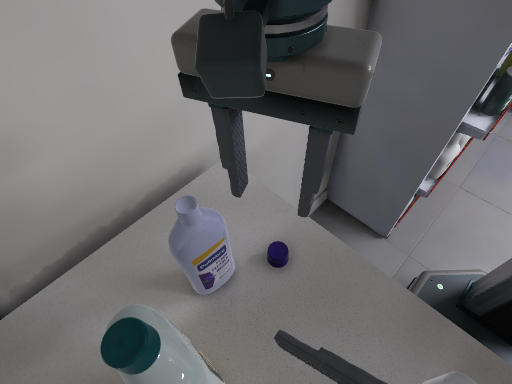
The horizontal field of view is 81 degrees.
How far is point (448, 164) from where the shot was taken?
1226 mm

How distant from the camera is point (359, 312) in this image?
0.50 m

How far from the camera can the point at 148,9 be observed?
46.1 centimetres

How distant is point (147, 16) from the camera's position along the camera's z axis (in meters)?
0.47

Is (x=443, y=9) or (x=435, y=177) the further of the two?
(x=435, y=177)

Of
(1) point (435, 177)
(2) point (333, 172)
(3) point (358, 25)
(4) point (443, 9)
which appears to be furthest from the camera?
(2) point (333, 172)

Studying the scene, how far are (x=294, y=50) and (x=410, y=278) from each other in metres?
1.56

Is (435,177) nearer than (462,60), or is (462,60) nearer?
(462,60)

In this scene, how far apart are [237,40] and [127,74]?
1.512ft

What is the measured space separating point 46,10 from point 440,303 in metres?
1.38

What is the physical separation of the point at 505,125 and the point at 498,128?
0.07 metres

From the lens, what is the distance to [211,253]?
0.43 meters

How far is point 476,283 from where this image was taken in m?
1.12

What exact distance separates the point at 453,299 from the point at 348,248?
854 mm

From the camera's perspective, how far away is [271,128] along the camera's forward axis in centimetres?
91.0

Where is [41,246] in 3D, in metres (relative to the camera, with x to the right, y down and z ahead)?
(-0.398, 0.101, 0.555)

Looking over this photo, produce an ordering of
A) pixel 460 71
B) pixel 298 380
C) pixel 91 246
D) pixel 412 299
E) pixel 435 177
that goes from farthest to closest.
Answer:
pixel 435 177 > pixel 460 71 > pixel 91 246 > pixel 412 299 > pixel 298 380

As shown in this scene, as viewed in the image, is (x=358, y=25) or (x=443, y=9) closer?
(x=443, y=9)

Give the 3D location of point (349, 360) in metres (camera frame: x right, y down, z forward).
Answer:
(0.144, 0.260, 0.461)

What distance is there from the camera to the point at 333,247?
576 millimetres

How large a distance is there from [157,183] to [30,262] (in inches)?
10.90

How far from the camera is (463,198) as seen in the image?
1.72m

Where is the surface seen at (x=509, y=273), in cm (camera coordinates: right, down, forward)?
(76.1, 24.5, 89.8)
